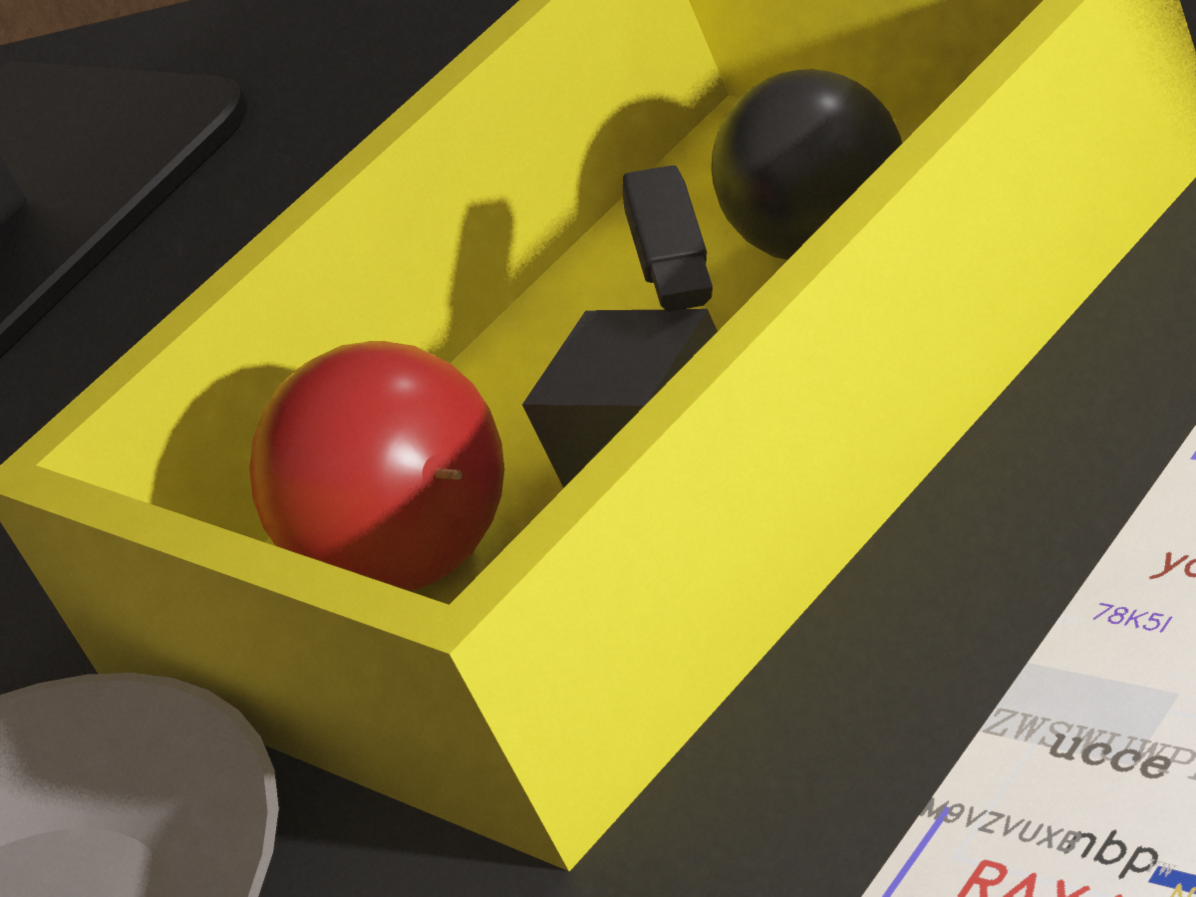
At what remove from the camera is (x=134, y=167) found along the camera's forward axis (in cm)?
111.3

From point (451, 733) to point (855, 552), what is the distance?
128mm

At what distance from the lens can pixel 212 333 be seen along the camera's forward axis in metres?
0.877

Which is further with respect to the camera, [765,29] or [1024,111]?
[765,29]

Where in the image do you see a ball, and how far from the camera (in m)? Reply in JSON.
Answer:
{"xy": [797, 154], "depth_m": 0.870}

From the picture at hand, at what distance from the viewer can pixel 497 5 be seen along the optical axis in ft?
3.698

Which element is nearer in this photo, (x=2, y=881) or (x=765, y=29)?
(x=2, y=881)

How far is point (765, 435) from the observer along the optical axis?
0.768m

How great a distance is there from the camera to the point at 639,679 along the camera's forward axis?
0.753 m

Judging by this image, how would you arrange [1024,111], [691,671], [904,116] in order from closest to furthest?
[691,671] < [1024,111] < [904,116]

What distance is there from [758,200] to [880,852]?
0.769 ft

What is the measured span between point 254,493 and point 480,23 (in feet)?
1.097

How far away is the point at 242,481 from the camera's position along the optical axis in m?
0.895

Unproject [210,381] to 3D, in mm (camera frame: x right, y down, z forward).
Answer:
(-112, -19, 880)

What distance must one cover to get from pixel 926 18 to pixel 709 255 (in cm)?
9.7

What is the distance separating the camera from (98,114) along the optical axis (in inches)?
45.68

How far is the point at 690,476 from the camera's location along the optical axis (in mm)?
752

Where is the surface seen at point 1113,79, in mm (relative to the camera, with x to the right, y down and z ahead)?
(142, -102, 840)
